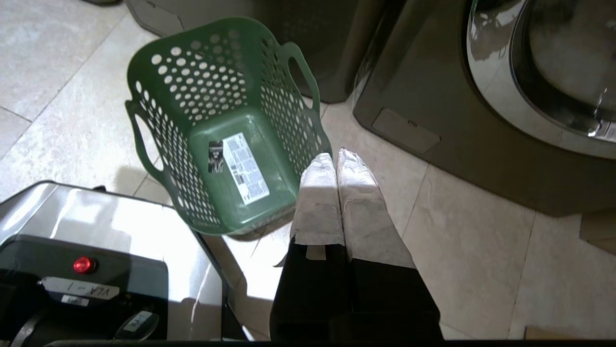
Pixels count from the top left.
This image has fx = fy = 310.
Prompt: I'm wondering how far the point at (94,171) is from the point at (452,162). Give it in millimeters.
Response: about 966 mm

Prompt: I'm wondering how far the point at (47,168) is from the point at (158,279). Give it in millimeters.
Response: about 535 mm

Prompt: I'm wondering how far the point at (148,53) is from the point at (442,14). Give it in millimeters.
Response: about 532 mm

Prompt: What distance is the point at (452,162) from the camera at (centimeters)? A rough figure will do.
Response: about 85 cm

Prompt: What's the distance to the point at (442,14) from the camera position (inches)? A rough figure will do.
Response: about 20 in

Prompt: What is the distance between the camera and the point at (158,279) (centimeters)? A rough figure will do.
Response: about 54 cm

